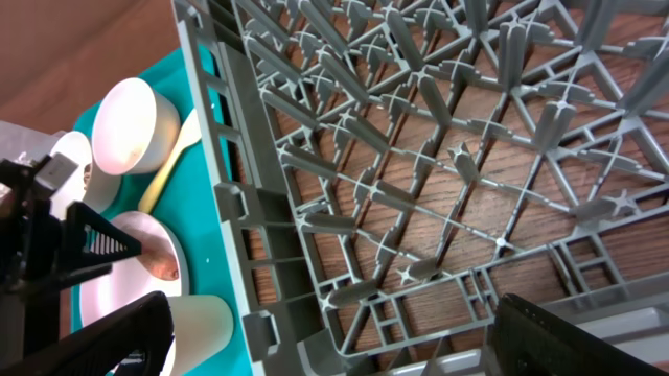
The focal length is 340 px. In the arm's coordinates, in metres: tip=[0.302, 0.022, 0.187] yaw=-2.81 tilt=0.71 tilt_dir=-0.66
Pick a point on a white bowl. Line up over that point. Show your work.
White bowl: at (136, 125)
Going straight down, the gripper lands at: (410, 274)
Error right in the image ≈ -0.347 m
Error up in the image ≈ 0.152 m
Image right, in the arm's axes = (cos(yaw), sin(yaw)) = (cos(-2.81), sin(-2.81)) = (-0.946, -0.326)
Image up, in the arm's axes = (-sin(yaw), cos(yaw)) = (0.326, -0.946)
Move = error right · image right + error up · image up = -0.347 · (-0.946, -0.326) + 0.152 · (0.326, -0.946) = (0.378, -0.031) m
Target = tip + move = (0.302, 0.022) + (0.378, -0.031) = (0.680, -0.009) m
Distance to move = √(0.378² + (-0.031)²) = 0.379 m
Lined up before moving (within 0.02 m)? 0.379 ≥ 0.02, so no
